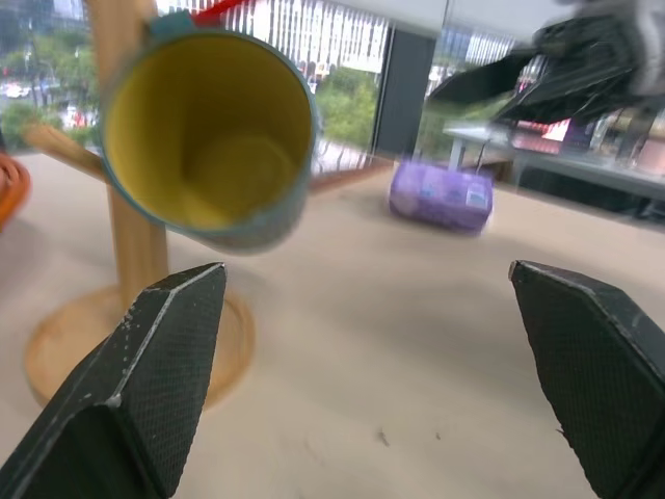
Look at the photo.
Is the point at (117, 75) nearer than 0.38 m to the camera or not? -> Yes.
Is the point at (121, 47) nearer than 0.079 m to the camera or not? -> No.
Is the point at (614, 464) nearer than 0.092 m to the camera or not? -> Yes.
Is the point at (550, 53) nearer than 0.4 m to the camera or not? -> Yes.
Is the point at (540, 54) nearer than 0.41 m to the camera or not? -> Yes.
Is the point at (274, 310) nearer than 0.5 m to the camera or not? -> Yes.
